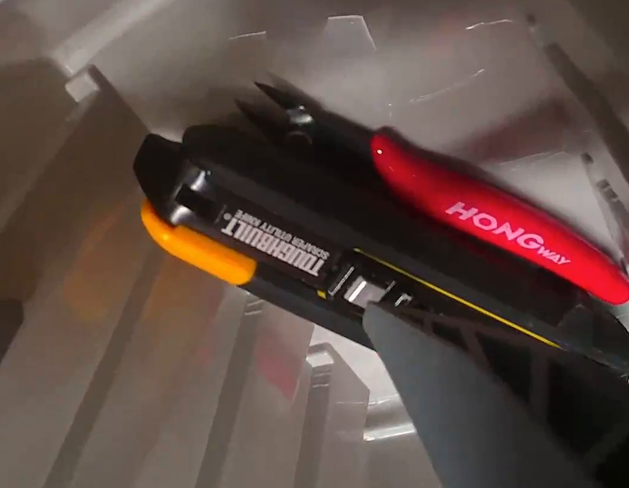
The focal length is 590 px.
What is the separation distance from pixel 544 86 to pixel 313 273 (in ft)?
0.244

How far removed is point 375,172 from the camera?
0.172m

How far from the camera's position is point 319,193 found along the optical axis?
154mm

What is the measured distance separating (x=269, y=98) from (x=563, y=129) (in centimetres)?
7.7

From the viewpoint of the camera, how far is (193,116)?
0.166 metres

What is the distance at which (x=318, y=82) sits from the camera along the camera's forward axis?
154 millimetres

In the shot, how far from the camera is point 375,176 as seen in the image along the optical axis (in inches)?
6.86

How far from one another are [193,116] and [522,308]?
10.5 cm

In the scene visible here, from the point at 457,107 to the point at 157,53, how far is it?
0.081 metres

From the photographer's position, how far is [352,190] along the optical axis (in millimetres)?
160

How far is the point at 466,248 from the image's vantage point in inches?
6.68

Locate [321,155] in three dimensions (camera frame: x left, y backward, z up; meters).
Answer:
(-0.003, -0.171, 0.025)

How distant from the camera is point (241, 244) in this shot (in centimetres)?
15.5

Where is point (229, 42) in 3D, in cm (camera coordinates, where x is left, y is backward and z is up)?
(2.0, -14.7, 5.2)

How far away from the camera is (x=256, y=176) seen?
0.480 feet

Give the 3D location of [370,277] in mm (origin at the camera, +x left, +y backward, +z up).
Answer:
(-15, -162, -9)
